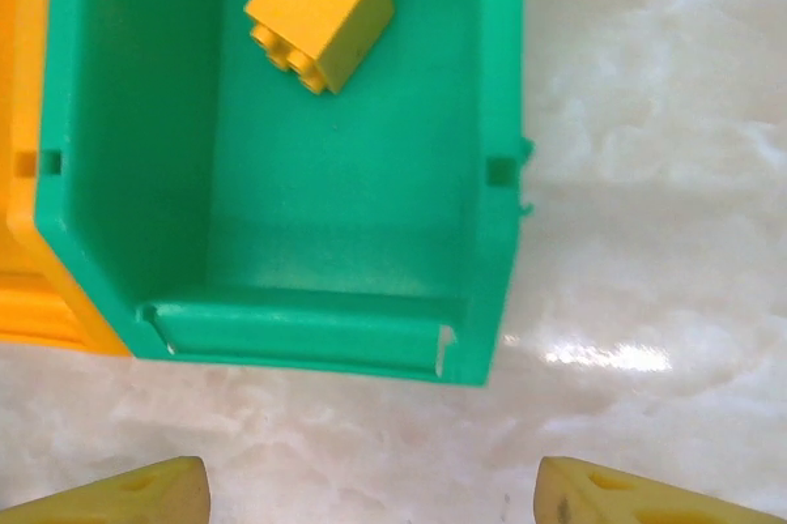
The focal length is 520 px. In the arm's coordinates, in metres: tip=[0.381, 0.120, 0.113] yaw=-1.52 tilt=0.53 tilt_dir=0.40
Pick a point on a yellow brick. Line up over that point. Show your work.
Yellow brick: pixel (318, 18)
Spot straight below the gripper: (423, 395)
Error right in the picture ≈ -0.030 m
Error up in the picture ≈ 0.127 m
Picture right, in the arm's axes = (cos(yaw), sin(yaw)) = (cos(-1.52), sin(-1.52)) = (0.051, -0.999)
Picture up, in the arm's axes = (-sin(yaw), cos(yaw)) = (0.999, 0.051)
Move = error right × picture right + error up × picture up = -0.030 × (0.051, -0.999) + 0.127 × (0.999, 0.051) = (0.125, 0.036) m
New position = tip + move = (0.381, 0.120) + (0.125, 0.036) = (0.506, 0.156) m
Length of the move = √(0.125² + 0.036²) = 0.130 m
Lined up already (within 0.02 m)? 0.130 ≥ 0.02, so no
